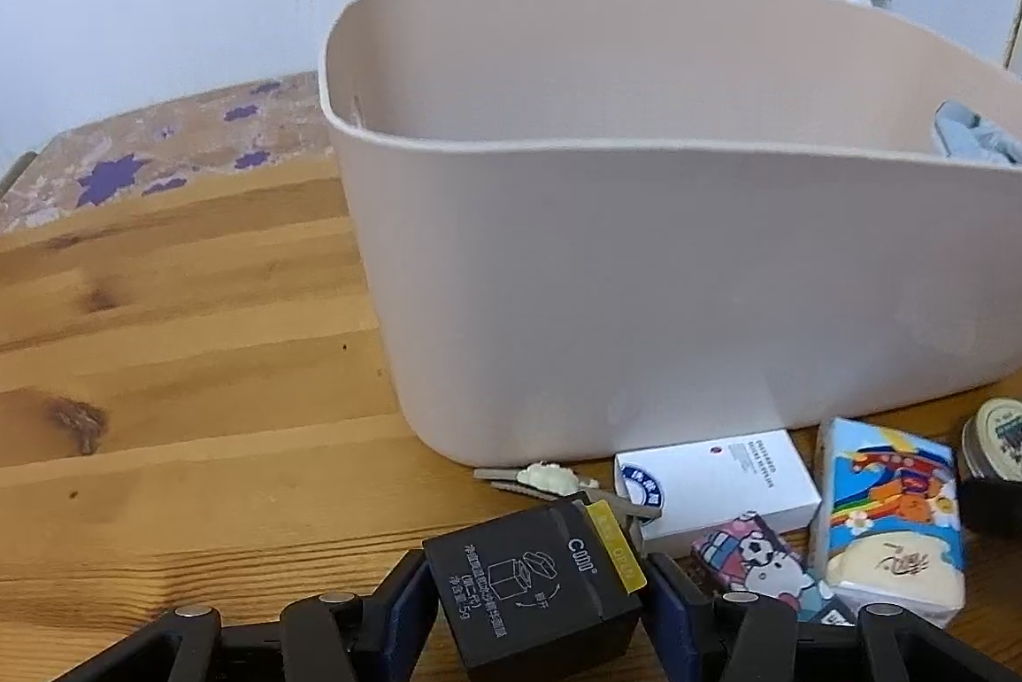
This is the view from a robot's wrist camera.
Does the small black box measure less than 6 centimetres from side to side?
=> Yes.
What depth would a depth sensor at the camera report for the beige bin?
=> Around 13.3 centimetres.
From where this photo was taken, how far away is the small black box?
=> Around 12.7 centimetres.
